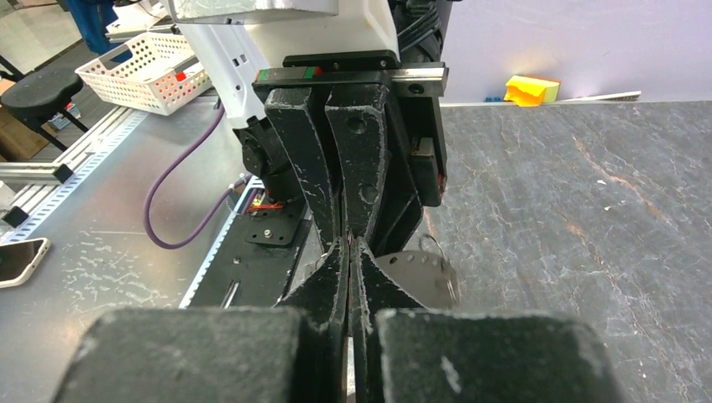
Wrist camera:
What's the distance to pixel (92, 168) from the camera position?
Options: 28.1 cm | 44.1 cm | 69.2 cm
69.2 cm
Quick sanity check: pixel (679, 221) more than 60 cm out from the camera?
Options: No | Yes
No
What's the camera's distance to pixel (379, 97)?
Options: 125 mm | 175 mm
125 mm
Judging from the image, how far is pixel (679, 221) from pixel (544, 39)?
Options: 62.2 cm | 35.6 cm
35.6 cm
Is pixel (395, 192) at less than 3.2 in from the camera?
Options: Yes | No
No
